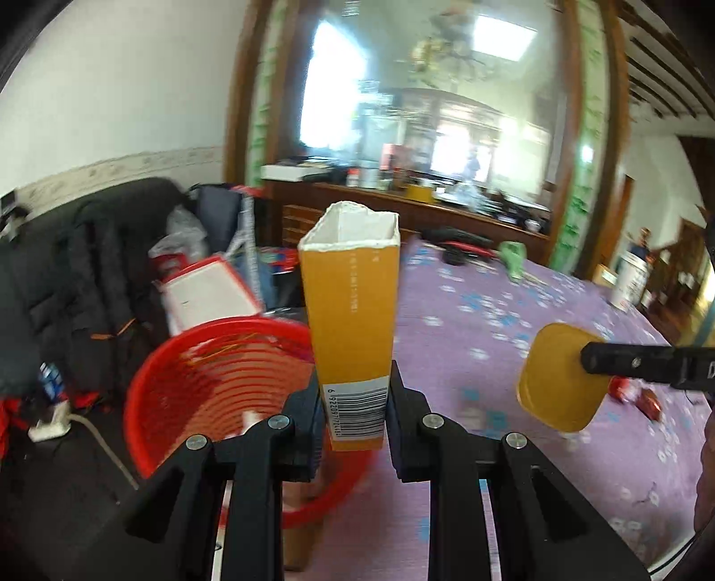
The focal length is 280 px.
Which one is more distant from the lens: the surface at (539, 223) or the orange carton at pixel (351, 322)? Answer: the surface at (539, 223)
Order the surface at (469, 183) and the table at pixel (491, 322) by distance to the camera: which is closest? Answer: the table at pixel (491, 322)
Between the table at pixel (491, 322) and the orange carton at pixel (351, 322), what's the distance? Answer: about 41.0cm
How much distance separates the camera from the surface at (304, 453)? Answer: about 6.9cm
Which of the two, the surface at (273, 306) or the surface at (281, 348), is further from the camera? Answer: the surface at (273, 306)
Depth reading at the surface at (486, 152)? Answer: about 92.1cm
